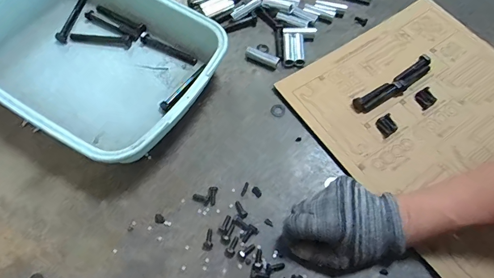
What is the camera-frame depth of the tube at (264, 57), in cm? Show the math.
Edges: (245, 51), (278, 64)
Physical size parallel to the image plane ≈ 5.0 cm
Size in pixels = sqrt((278 - 245)^2 + (64 - 51)^2) = 35 px
Focal length ≈ 340 px
Distance from the camera = focal length * physical size / size in pixels = 340 * 5.0 / 35 = 48.6 cm
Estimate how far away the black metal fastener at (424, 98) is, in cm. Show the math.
Edges: (419, 90), (430, 106)
Physical size parallel to the image plane ≈ 2.6 cm
Size in pixels = sqrt((430 - 419)^2 + (106 - 90)^2) = 19 px
Distance from the camera = focal length * physical size / size in pixels = 340 * 2.6 / 19 = 46.5 cm
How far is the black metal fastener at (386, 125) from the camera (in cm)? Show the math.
Edges: (381, 116), (391, 134)
Physical size parallel to the image plane ≈ 2.6 cm
Size in pixels = sqrt((391 - 381)^2 + (134 - 116)^2) = 21 px
Distance from the camera = focal length * physical size / size in pixels = 340 * 2.6 / 21 = 42.1 cm
